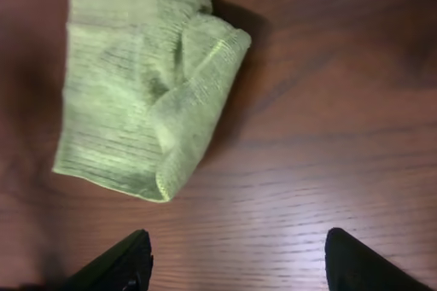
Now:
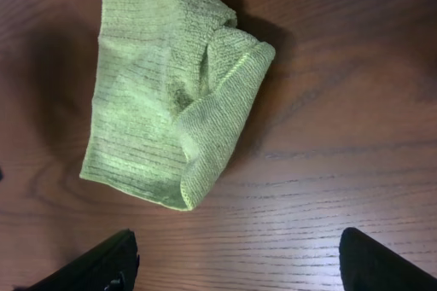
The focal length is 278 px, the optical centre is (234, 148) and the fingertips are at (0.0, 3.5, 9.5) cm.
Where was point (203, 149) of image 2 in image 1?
[179, 139]
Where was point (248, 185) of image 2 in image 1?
[226, 175]
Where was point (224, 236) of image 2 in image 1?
[204, 227]
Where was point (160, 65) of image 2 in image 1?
[134, 53]
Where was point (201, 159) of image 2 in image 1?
[176, 149]
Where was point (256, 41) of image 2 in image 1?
[231, 28]
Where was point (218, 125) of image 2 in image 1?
[193, 115]
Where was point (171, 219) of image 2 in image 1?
[151, 211]
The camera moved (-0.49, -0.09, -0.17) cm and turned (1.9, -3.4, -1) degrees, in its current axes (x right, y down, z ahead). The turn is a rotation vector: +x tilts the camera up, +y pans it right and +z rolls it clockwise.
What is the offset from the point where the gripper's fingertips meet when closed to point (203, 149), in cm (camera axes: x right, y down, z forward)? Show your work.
In image 1: (179, 139)
Lens distortion: small
Corrected for the turn = (179, 139) rotated by (-1.9, 3.4, 1) degrees = (196, 147)
Disparity in x = 196 − 203 = -7 px, too small to triangulate
Depth by eye ≈ 19.2 cm
Right of the camera = (x − centre x) × depth ÷ focal length = (203 − 234) × 19.2 ÷ 278 = -2.1 cm
Down from the camera = (y − centre y) × depth ÷ focal length = (149 − 148) × 19.2 ÷ 278 = 0.1 cm
From the fingertips = (right, down, depth) − fingertips = (-2.1, 0.1, 19.2) − (0.0, 3.5, 9.5) = (-2.1, -3.4, 9.7) cm
Between the fingers? no
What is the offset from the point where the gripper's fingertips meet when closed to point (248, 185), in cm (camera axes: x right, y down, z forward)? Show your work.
In image 1: (226, 175)
Lens distortion: small
Corrected for the turn = (226, 175) rotated by (-1.9, 3.4, 1) degrees = (242, 184)
Disparity in x = 242 − 248 = -6 px, too small to triangulate
Depth by eye ≈ 25.1 cm
Right of the camera = (x − centre x) × depth ÷ focal length = (248 − 234) × 25.1 ÷ 278 = 1.3 cm
Down from the camera = (y − centre y) × depth ÷ focal length = (185 − 148) × 25.1 ÷ 278 = 3.3 cm
From the fingertips = (right, down, depth) − fingertips = (1.3, 3.3, 25.1) − (0.0, 3.5, 9.5) = (1.3, -0.2, 15.6) cm
Between the fingers? no
